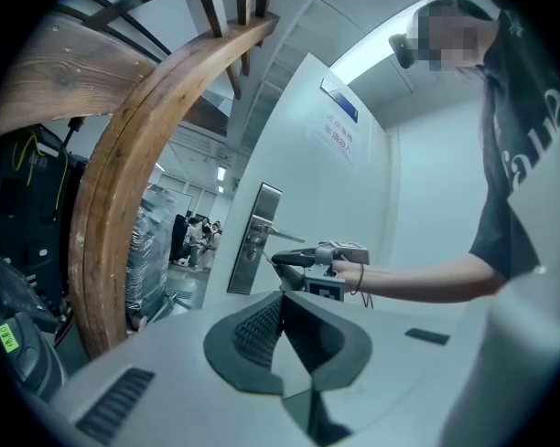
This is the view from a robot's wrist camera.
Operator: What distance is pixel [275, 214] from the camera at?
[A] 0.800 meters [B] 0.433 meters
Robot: [B]
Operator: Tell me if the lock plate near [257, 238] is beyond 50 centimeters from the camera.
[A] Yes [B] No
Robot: [B]
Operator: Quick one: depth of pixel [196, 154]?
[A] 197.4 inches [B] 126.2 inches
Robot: [B]
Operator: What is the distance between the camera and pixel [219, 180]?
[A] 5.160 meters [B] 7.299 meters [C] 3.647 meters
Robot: [C]
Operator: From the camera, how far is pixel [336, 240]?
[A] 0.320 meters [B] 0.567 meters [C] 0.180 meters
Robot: [B]
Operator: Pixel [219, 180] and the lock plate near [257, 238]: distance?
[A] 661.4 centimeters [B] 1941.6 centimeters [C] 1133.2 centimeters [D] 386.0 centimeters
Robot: [D]
